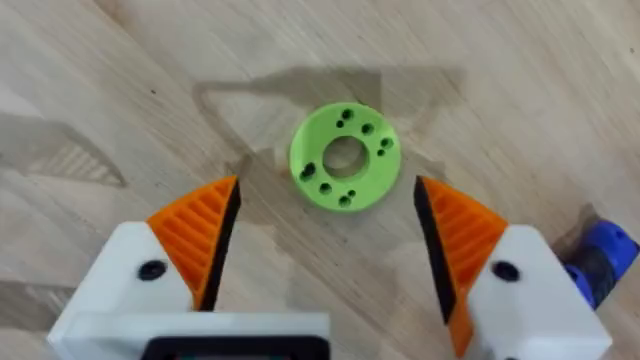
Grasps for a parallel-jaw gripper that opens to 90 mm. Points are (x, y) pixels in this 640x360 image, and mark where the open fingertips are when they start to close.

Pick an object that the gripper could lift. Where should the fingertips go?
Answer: [[293, 197], [342, 157]]

